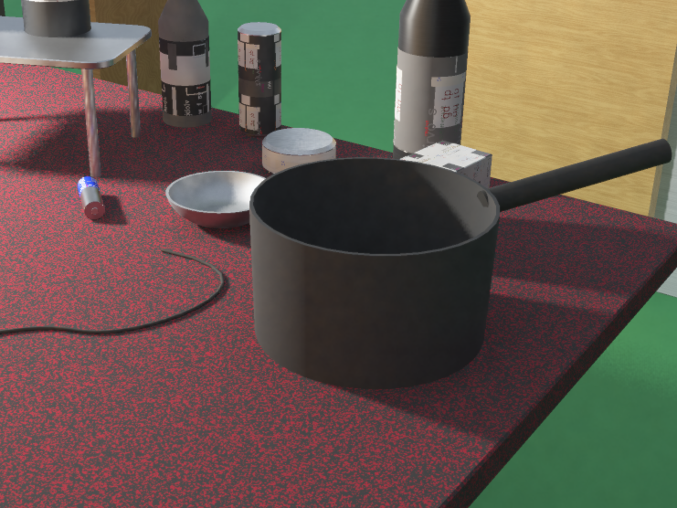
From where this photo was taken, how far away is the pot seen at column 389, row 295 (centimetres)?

76.1 centimetres.

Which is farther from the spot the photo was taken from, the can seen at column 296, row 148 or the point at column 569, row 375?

The can seen at column 296, row 148.

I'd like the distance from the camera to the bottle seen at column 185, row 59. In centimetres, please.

129.6 centimetres.

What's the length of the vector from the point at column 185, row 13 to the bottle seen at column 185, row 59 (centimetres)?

5.6 centimetres.

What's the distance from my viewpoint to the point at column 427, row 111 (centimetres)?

112.6 centimetres.

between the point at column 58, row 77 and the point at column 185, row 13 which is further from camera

The point at column 58, row 77.

